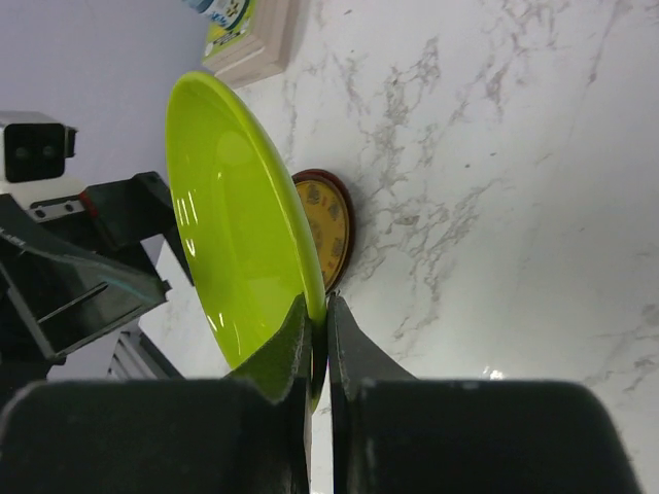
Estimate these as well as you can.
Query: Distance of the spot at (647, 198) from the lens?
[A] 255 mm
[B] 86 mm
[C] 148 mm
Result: [A]
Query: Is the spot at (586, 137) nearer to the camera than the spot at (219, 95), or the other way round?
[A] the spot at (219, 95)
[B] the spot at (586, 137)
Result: [A]
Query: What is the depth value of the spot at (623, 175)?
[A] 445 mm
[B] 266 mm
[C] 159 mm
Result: [B]
